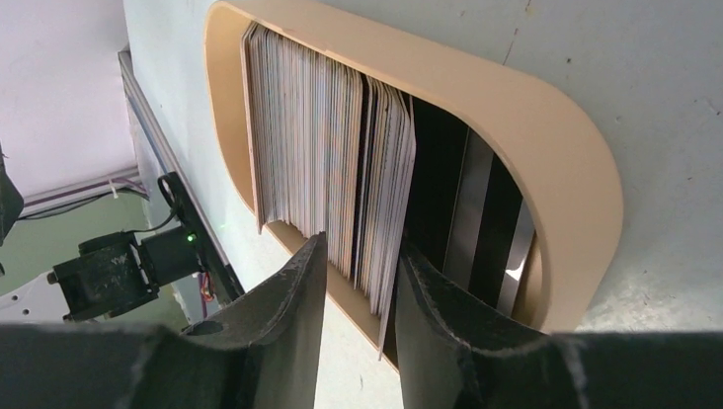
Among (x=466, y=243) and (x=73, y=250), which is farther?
(x=73, y=250)

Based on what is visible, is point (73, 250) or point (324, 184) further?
point (73, 250)

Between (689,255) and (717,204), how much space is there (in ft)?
0.048

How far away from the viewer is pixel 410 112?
0.384 feet

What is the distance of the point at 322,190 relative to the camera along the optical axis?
161 millimetres

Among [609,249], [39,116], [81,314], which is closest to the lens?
[609,249]

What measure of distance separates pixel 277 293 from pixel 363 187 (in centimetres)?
6.1

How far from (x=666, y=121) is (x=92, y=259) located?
1.663 feet

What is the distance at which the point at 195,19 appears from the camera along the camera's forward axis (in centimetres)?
31.9

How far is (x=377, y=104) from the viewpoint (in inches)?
4.91

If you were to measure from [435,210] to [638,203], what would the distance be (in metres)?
0.068

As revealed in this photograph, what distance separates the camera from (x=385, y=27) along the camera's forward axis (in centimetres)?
14.7

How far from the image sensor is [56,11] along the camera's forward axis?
1.696ft

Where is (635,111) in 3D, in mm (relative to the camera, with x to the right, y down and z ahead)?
(66, -22, 100)

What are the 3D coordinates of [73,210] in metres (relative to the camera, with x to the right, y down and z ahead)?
(-0.557, 0.013, 0.820)

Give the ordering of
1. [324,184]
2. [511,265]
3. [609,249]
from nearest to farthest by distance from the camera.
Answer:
[609,249] < [511,265] < [324,184]

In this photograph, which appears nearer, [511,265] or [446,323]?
[446,323]

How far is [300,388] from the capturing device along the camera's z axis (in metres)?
0.084

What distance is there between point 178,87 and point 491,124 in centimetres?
40.4

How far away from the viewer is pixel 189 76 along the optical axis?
37.9 cm

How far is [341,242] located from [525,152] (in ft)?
0.304

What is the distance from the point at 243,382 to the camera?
0.157ft

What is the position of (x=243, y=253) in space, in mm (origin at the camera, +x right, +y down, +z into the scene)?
(-116, 48, 422)
